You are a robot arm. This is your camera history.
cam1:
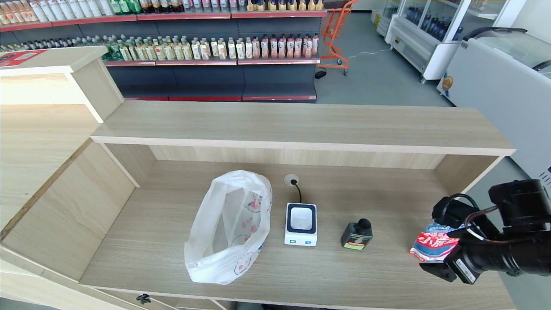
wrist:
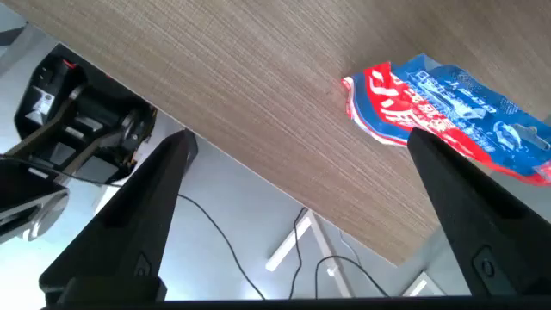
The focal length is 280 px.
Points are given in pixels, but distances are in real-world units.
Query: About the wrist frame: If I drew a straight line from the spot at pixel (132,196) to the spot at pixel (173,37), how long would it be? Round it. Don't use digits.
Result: Twenty-two centimetres.
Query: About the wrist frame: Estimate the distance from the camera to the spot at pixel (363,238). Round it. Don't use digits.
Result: Thirty-six centimetres.
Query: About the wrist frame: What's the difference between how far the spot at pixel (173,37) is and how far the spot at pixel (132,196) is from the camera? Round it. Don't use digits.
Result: Eighteen centimetres.
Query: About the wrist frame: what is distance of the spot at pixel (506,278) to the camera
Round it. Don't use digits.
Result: Seven centimetres.
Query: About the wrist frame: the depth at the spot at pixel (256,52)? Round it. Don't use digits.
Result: Twenty-eight centimetres.
